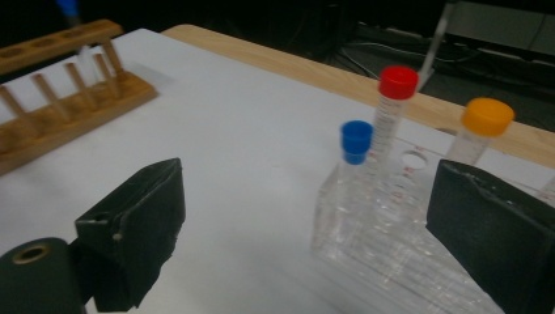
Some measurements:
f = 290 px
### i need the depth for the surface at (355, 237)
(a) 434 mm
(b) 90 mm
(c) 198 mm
c

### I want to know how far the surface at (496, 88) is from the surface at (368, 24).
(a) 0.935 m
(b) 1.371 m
a

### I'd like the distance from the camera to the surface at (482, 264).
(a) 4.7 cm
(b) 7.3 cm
b

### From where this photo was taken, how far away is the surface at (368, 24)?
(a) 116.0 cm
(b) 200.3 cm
b

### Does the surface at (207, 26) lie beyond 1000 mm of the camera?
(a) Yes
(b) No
a

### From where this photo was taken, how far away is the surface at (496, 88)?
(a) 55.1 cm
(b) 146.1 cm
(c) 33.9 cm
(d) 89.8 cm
b

